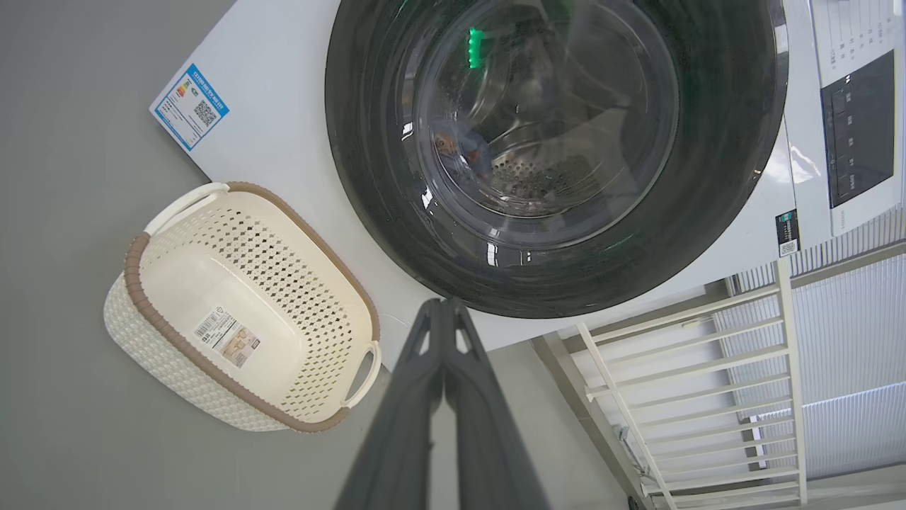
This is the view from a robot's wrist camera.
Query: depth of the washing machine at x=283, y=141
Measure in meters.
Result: ~0.448 m.
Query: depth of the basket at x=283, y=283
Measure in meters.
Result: ~0.519 m.
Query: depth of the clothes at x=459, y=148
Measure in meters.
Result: ~0.450 m.
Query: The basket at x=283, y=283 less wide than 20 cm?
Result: No.
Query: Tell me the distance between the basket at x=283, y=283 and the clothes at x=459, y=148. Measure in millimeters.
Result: ~329 mm.
